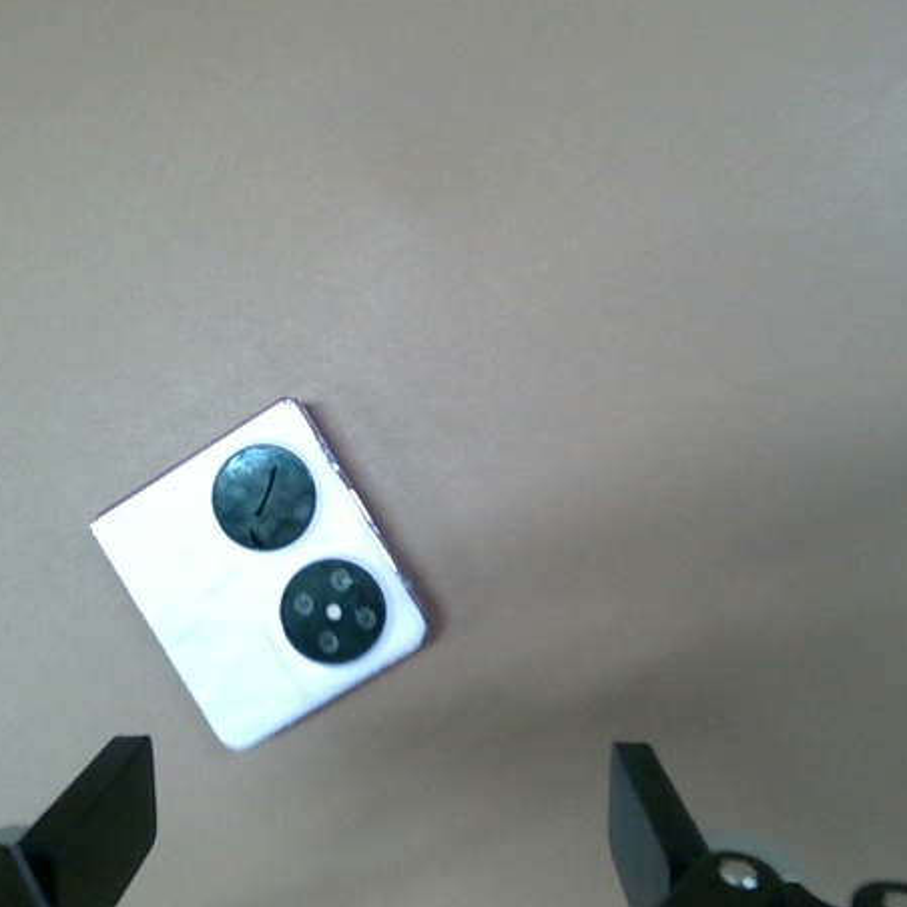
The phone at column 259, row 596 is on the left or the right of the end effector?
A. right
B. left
B
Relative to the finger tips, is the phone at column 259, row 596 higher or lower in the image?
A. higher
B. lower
A
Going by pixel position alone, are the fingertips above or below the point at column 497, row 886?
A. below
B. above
B
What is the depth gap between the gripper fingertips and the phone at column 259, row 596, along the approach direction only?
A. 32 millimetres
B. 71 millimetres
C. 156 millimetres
B
